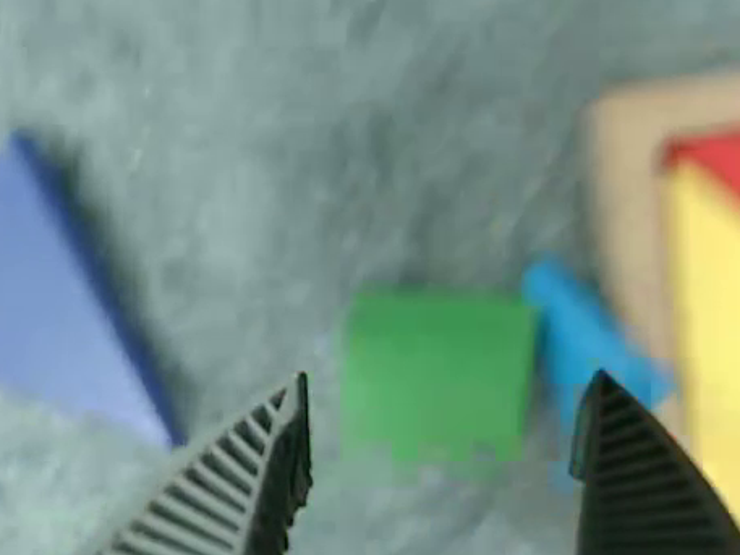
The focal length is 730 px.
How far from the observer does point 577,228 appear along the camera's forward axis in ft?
0.44

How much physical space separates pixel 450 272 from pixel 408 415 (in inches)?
1.06

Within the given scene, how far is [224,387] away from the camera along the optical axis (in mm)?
136

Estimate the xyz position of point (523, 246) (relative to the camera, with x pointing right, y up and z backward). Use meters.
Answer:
(0.028, 0.006, -0.134)

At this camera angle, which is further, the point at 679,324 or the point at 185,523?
the point at 679,324

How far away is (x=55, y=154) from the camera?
12.7 cm

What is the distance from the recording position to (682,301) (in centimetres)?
12.8

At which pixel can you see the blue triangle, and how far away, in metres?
(28, 298), 0.123 metres

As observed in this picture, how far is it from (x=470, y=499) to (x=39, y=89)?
0.11 m

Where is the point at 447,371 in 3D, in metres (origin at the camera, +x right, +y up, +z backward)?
(0.013, -0.016, -0.125)

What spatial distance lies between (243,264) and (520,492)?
0.07 meters

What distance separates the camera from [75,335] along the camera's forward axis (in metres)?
0.12

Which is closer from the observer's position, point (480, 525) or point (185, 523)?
point (185, 523)

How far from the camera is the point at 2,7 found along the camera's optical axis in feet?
0.40

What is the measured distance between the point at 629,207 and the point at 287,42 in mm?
64

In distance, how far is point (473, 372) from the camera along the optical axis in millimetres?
125

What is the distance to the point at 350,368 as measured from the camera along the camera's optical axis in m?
0.12
